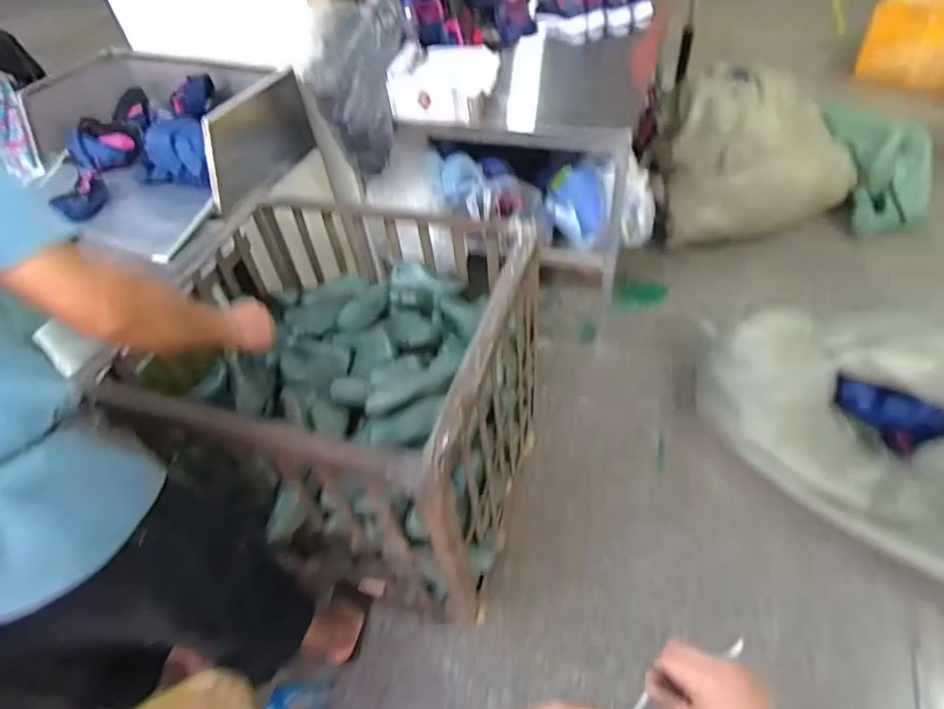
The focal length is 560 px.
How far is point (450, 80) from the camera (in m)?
1.488
